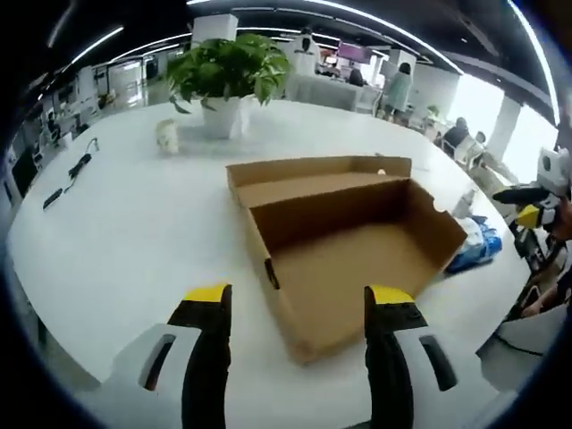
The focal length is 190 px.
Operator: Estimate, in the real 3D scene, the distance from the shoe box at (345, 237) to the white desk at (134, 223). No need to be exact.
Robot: Around 14 inches
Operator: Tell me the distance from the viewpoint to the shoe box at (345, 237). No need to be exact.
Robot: Around 11 inches
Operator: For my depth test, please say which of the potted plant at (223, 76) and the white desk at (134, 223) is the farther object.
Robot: The potted plant
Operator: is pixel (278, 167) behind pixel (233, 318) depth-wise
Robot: Yes
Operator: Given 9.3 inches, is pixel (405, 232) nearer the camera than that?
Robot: No
